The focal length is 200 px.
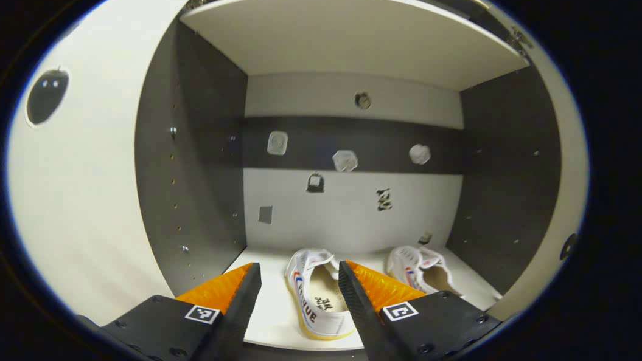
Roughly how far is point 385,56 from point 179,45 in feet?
0.970

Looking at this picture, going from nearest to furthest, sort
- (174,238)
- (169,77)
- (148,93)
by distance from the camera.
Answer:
(148,93), (169,77), (174,238)

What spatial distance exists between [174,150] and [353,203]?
309mm

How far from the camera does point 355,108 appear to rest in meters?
0.330

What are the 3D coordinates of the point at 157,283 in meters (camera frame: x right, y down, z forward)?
(-0.148, 0.115, 0.107)

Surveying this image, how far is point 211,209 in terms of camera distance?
0.810 feet

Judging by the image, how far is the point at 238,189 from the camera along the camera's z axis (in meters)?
0.342

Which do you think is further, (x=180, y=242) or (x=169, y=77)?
(x=180, y=242)

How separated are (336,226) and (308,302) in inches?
7.76

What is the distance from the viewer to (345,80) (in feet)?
1.049

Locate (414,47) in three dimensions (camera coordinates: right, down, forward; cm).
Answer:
(14.9, -22.0, 19.8)

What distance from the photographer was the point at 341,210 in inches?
14.44

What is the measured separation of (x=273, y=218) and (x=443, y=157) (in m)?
0.375

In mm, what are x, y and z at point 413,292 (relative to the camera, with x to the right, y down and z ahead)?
(57, 74, 87)

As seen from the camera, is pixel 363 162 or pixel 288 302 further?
pixel 363 162

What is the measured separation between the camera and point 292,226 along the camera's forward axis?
14.69 inches

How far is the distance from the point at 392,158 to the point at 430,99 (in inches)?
6.65

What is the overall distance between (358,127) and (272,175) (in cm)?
18.8

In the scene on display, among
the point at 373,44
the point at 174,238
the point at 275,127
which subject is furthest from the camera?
the point at 275,127

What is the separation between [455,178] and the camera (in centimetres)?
35.0

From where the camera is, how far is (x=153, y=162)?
0.414ft

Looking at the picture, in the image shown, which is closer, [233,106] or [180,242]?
[180,242]

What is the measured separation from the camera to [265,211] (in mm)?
368
